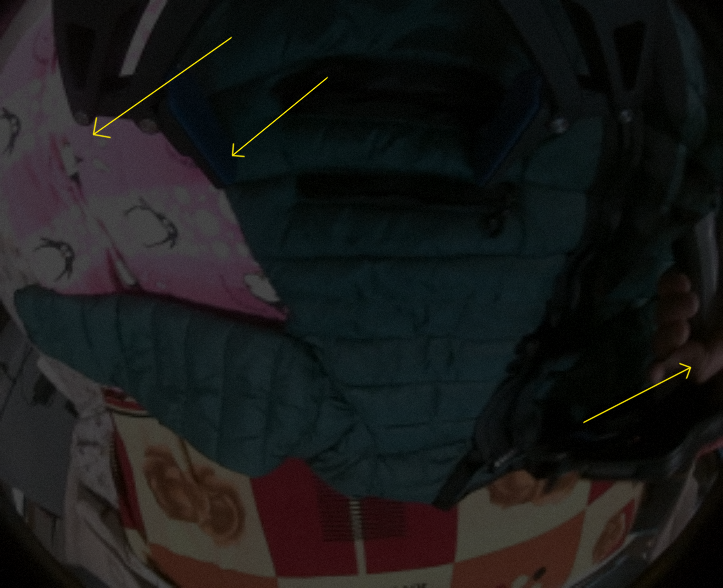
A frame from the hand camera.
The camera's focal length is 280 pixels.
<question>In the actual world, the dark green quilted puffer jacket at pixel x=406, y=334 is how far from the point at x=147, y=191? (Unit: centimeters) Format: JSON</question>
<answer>{"value_cm": 22.2}</answer>
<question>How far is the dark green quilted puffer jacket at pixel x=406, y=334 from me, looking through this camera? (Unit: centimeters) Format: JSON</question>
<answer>{"value_cm": 20.6}</answer>
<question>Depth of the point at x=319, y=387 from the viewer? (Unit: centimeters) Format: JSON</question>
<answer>{"value_cm": 22.0}</answer>
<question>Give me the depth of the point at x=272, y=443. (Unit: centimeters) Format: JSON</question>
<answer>{"value_cm": 21.3}</answer>
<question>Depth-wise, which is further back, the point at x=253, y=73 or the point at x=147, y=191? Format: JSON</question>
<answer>{"value": "point at x=147, y=191"}</answer>
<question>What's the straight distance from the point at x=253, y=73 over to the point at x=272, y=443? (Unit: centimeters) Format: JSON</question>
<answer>{"value_cm": 27.5}</answer>
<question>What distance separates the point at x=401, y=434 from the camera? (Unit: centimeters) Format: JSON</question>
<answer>{"value_cm": 24.3}</answer>
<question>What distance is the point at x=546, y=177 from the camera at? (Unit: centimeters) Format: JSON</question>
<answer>{"value_cm": 10.9}</answer>
